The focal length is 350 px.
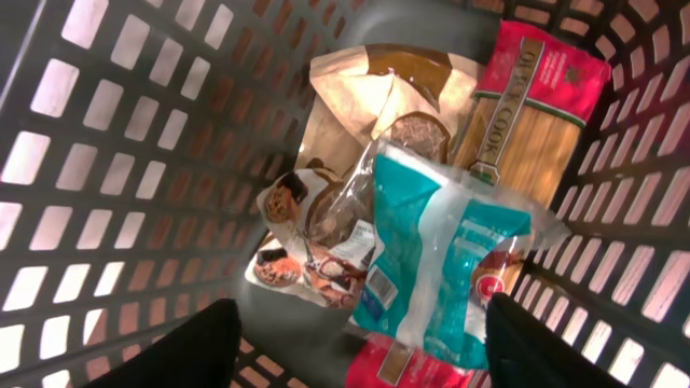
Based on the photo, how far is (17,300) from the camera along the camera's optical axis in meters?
0.18

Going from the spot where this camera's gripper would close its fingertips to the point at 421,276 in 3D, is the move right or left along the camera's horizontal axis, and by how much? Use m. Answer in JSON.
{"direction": "right", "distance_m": 0.049}

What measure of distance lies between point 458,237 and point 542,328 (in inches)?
5.53

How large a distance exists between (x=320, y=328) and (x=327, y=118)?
192 millimetres

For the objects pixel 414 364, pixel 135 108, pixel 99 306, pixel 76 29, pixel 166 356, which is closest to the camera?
pixel 166 356

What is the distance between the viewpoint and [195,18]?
0.20 metres

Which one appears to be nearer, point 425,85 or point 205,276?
point 425,85

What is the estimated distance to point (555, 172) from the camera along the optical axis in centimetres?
23.4

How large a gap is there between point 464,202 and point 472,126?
0.248ft

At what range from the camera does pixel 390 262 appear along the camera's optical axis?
23.8 centimetres

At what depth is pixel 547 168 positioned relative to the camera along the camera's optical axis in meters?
0.23

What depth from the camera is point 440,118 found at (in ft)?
0.89

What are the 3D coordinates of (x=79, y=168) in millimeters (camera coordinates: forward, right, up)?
(184, -142, 14)

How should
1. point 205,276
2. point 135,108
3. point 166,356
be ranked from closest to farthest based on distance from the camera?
1. point 166,356
2. point 135,108
3. point 205,276

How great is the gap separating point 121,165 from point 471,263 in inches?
8.42

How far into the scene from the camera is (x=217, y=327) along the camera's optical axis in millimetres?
83

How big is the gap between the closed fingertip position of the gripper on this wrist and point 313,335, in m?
0.24

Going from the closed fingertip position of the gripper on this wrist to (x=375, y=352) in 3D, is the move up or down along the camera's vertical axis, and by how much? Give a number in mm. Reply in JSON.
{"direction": "down", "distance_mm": 89}

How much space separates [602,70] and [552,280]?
0.481ft

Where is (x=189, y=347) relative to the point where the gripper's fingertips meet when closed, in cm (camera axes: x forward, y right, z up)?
(-2.5, -3.1, 0.3)

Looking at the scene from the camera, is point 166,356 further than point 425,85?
No

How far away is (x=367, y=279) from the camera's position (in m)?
0.25

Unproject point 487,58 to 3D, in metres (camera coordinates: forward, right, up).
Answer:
(0.293, 0.118, 0.115)

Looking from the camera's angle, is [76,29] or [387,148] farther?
[387,148]

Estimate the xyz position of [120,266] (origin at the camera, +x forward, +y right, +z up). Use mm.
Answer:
(229, -150, -47)

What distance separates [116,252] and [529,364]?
24.1cm

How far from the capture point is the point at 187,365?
7.0cm
